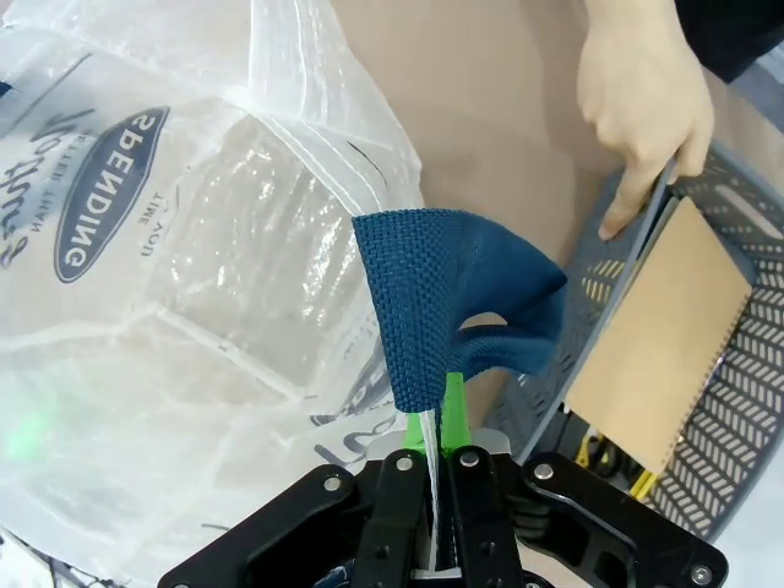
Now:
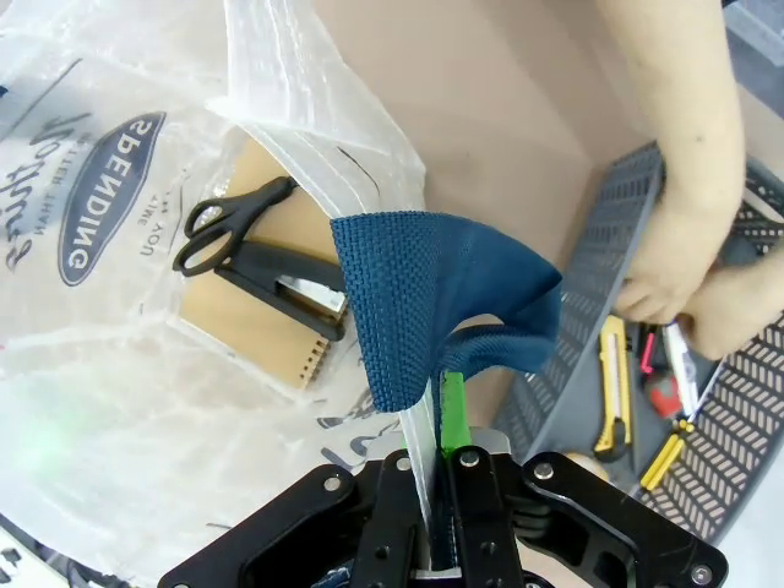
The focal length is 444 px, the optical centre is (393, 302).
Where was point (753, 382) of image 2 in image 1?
[745, 396]
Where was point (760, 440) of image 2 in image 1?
[748, 454]
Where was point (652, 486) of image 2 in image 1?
[639, 495]
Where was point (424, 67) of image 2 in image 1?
[429, 68]
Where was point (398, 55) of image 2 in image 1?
[404, 54]
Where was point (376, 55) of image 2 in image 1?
[381, 53]
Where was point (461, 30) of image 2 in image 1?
[467, 31]
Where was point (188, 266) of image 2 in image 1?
moved
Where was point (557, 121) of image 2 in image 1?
[560, 128]
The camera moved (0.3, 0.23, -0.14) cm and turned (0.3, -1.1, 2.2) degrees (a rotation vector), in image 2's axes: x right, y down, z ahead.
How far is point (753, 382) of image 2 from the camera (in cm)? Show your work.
Match in image 1: (745, 396)
Lens distortion: too large to triangulate
Depth ≈ 30.3 cm
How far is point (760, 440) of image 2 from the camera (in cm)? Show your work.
Match in image 1: (748, 454)
Lens distortion: too large to triangulate
Depth ≈ 26.7 cm
